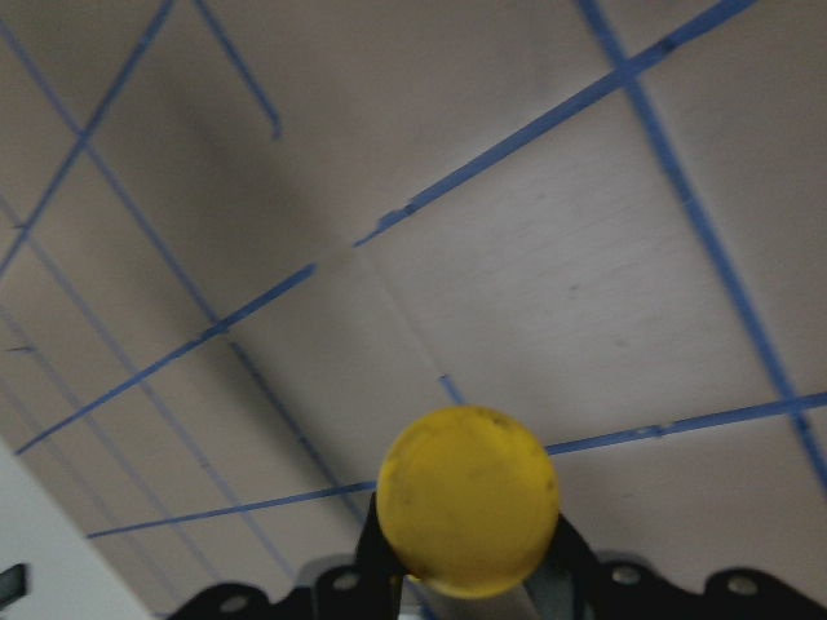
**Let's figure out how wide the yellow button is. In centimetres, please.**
4.0

